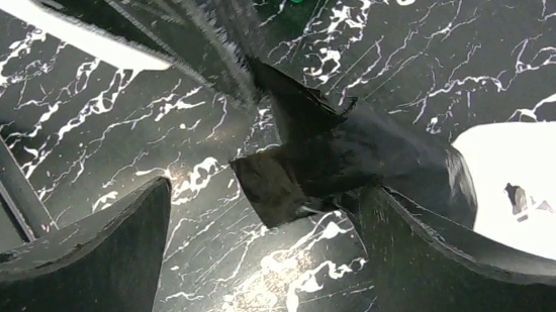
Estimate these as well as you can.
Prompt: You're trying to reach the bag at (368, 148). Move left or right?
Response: Looks like right.

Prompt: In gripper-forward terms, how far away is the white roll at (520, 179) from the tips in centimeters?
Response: 10.2 cm.

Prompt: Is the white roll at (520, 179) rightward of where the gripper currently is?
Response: yep

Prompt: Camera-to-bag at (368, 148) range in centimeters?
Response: 12.0 cm, roughly.

